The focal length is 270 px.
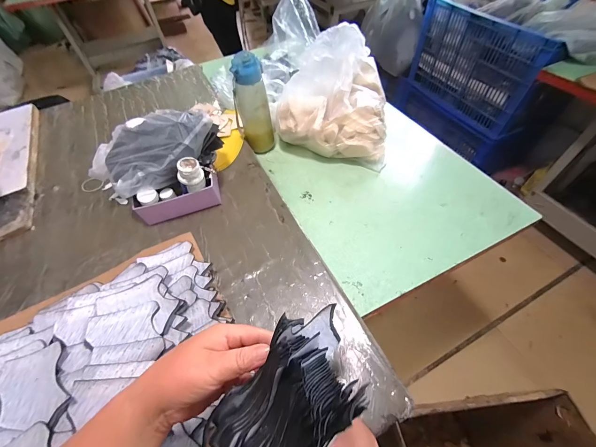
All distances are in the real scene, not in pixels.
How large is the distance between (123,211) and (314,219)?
444mm

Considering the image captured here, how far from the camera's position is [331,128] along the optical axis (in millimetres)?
641

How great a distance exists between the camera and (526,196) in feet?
4.16

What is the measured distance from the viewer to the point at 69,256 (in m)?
0.56

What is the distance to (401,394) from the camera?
14.12 inches

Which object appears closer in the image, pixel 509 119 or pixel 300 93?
pixel 300 93

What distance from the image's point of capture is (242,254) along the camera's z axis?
0.52 m

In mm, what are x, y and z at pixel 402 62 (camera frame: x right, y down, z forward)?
(580, -892, 1477)

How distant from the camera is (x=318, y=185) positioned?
670mm

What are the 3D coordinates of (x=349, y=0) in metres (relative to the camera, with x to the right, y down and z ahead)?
(0.311, -1.346, 1.613)

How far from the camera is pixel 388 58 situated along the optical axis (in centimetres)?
152.3

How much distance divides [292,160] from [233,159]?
157mm

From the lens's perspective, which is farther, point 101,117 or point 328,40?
point 101,117

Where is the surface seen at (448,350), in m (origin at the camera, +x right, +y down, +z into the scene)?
(0.599, 0.506, 1.063)

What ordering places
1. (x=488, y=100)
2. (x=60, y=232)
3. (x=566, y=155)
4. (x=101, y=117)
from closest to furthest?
1. (x=60, y=232)
2. (x=101, y=117)
3. (x=566, y=155)
4. (x=488, y=100)

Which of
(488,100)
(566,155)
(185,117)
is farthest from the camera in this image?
(488,100)

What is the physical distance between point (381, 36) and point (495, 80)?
2.209 ft

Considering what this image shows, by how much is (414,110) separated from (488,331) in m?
1.21

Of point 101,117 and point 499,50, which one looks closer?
point 101,117

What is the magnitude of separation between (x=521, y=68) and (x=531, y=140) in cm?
54.0

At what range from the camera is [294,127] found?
26.64 inches

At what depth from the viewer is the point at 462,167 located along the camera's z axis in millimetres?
687

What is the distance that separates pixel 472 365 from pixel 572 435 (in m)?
0.53
